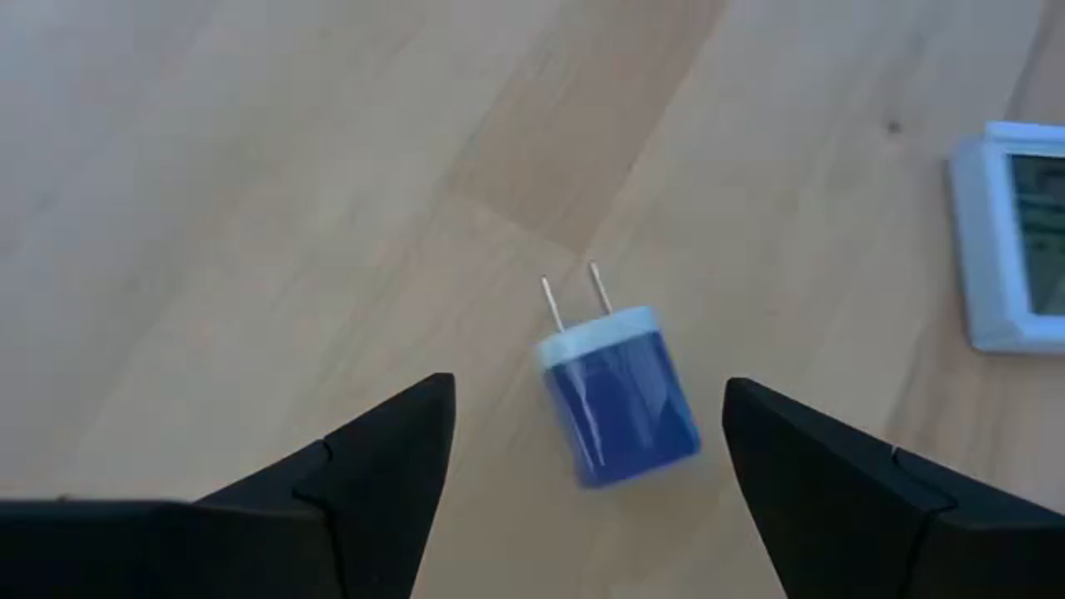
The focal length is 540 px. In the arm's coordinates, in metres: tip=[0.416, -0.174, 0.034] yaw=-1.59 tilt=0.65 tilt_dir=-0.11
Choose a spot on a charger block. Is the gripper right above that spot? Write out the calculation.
Charger block: pixel (619, 400)
Spot straight below the gripper: (580, 404)
Gap right in the picture ≈ 0.009 m
Gap up in the picture ≈ 0.001 m
Picture right, in the arm's axes = (cos(yaw), sin(yaw)) = (cos(-1.59), sin(-1.59)) = (-0.019, -1.000)
Picture up, in the arm's axes = (-sin(yaw), cos(yaw)) = (1.000, -0.019)
Move = gap right * picture right + gap up * picture up = 0.009 * (-0.019, -1.000) + 0.001 * (1.000, -0.019) = (0.001, -0.009) m
Target = tip + move = (0.416, -0.174) + (0.001, -0.009) = (0.417, -0.183) m
Length of the move = sqrt(0.001^2 + (-0.009)^2) = 0.009 m
Lined up (within 0.02 m)? 0.009 < 0.02, so yes
